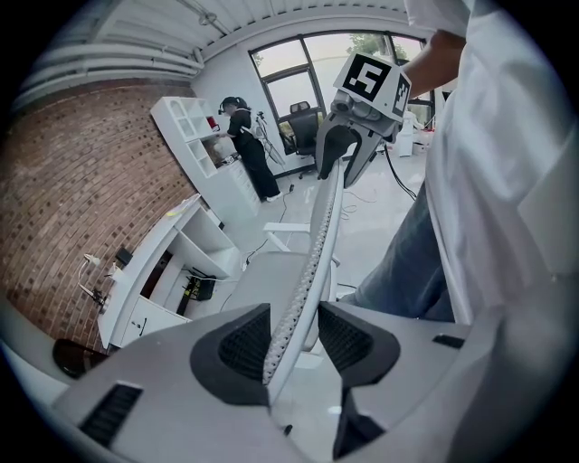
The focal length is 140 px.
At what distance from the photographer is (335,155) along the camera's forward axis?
22.3 centimetres

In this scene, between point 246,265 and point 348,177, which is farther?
point 246,265

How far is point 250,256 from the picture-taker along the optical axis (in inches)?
54.86

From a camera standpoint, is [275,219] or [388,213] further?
[275,219]

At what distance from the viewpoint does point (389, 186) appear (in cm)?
148.1

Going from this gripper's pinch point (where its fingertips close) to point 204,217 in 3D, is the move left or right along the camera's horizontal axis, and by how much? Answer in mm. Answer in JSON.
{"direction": "left", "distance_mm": 829}

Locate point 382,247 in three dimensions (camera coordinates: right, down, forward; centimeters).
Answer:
(75.0, 12.1, 100.3)

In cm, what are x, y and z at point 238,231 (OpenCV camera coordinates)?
(-72.5, -1.1, 178.1)

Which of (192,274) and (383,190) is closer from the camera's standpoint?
(192,274)

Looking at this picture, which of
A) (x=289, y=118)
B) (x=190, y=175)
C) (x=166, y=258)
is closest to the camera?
(x=166, y=258)

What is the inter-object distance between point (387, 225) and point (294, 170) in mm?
2136

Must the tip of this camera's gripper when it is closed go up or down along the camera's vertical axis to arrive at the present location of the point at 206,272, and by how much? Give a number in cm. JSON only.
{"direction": "down", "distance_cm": 37.9}

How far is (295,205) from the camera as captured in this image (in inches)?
70.74

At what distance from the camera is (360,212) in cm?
132.7

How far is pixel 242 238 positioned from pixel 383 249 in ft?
4.976

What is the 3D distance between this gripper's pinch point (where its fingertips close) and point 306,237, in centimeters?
123.1

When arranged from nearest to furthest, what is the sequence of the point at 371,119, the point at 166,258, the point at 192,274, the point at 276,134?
the point at 371,119 → the point at 166,258 → the point at 192,274 → the point at 276,134

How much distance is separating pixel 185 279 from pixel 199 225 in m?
0.603

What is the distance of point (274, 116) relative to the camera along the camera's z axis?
2056 mm

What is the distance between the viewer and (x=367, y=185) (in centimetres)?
161.1

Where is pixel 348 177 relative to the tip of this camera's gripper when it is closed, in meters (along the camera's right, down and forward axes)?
(0.082, -0.140, 0.086)

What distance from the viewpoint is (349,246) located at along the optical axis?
1112 millimetres

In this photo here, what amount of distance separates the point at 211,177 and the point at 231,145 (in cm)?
103.3

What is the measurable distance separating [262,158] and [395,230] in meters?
1.823

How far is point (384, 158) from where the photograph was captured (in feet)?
6.705

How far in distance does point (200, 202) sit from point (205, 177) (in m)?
0.391

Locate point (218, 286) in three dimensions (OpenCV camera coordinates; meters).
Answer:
(-0.744, 0.545, 1.236)
